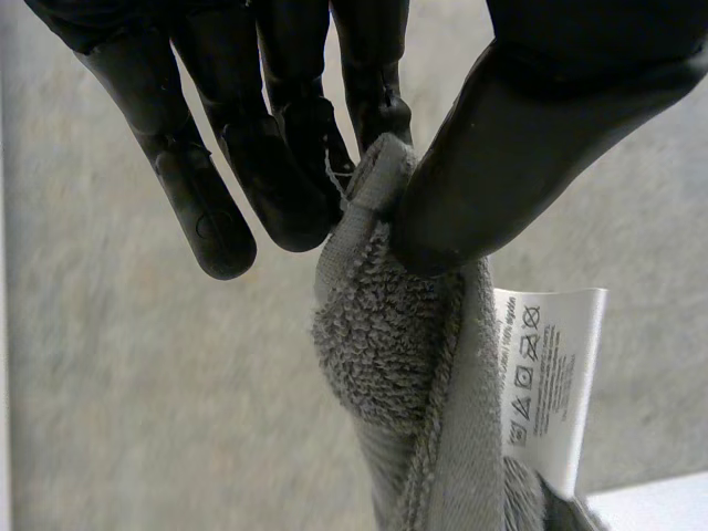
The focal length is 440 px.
Depth estimate for the point at x=635, y=298, please. In millimetres, please. A rough figure will do. Digits only.
Answer: 767
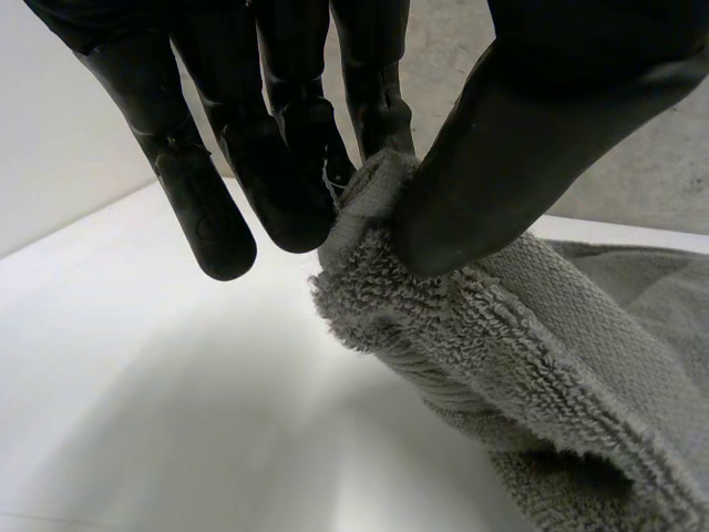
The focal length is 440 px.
Depth estimate for the point at x=154, y=360, please. In millimetres, please. A rough figure will do. Digits only.
Answer: 256
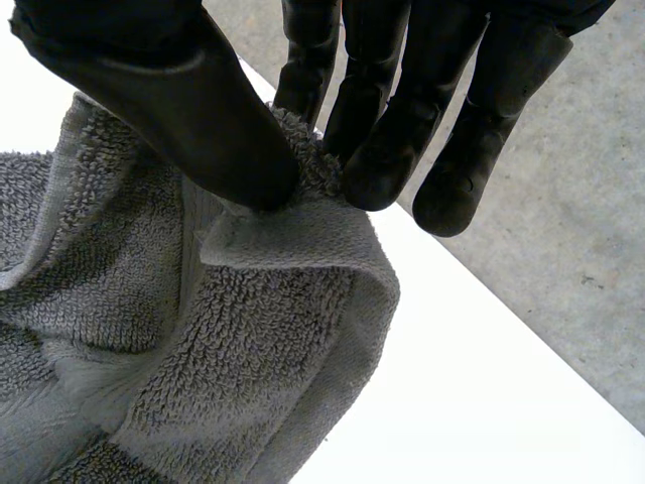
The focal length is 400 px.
Depth estimate for the point at x=532, y=417, please. In millimetres, please. A rough figure will do. Digits only.
Answer: 390
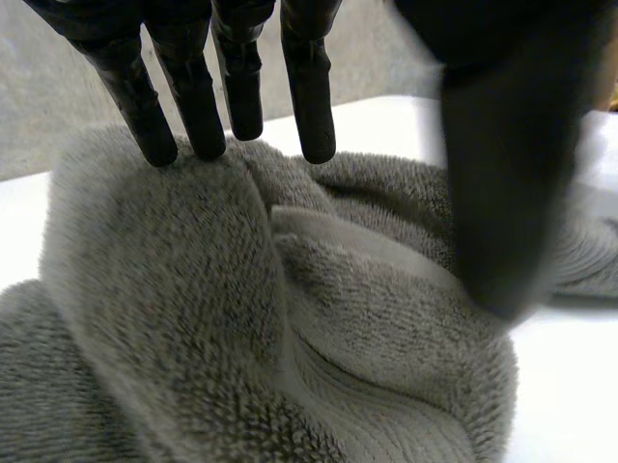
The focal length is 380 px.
Depth estimate for the point at x=50, y=147, please. In millimetres, please. A rough figure will do. Digits only.
Answer: 595
